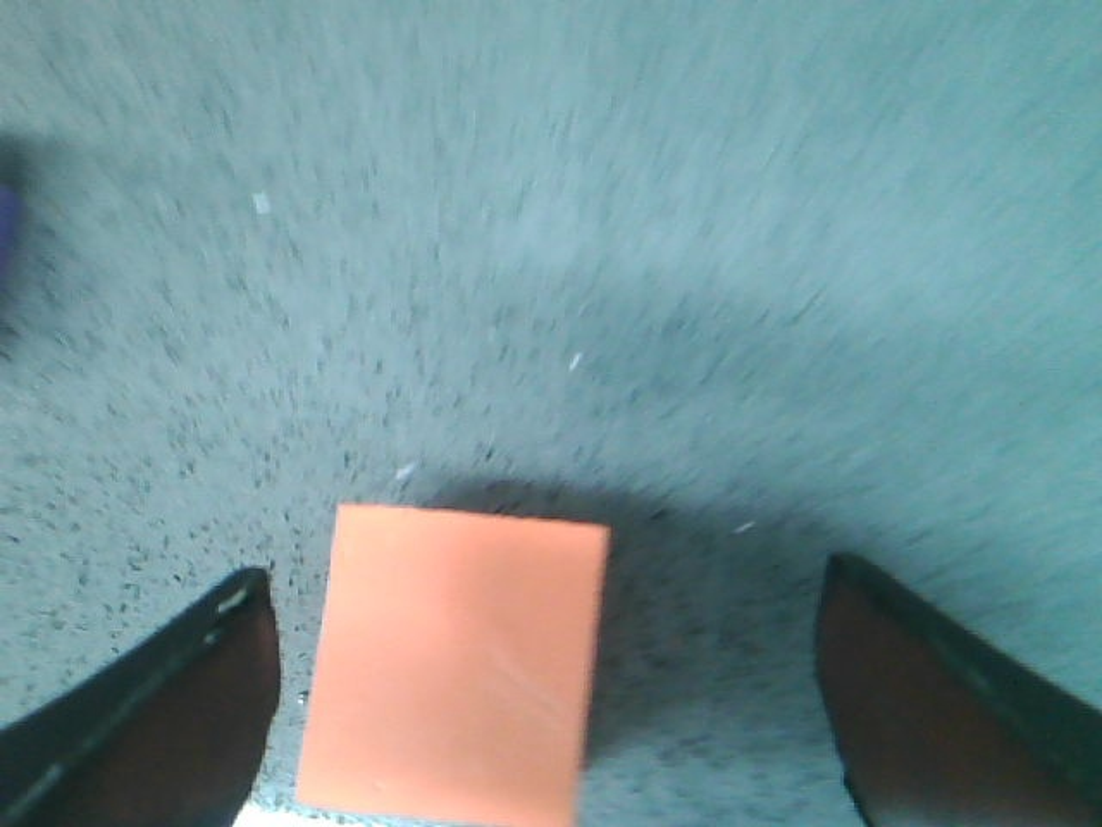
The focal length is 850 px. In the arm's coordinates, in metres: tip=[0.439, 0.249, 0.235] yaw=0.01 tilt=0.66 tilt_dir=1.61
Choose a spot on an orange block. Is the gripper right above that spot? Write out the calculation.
Orange block: at (457, 662)
Spot straight below the gripper: (574, 636)
Offset right in the image ≈ -0.024 m
Offset up in the image ≈ -0.005 m
Image right, in the arm's axes = (cos(yaw), sin(yaw)) = (cos(0.01), sin(0.01)) = (1.000, 0.010)
Image up, in the arm's axes = (-sin(yaw), cos(yaw)) = (-0.010, 1.000)
Move = offset right · image right + offset up · image up = -0.024 · (1.000, 0.010) + (-0.005) · (-0.010, 1.000) = (-0.024, -0.005) m
Target = tip + move = (0.439, 0.249) + (-0.024, -0.005) = (0.415, 0.244) m
Distance to move = √((-0.024)² + (-0.005)²) = 0.025 m
Lined up (within 0.02 m)? 0.025 ≥ 0.02, so no
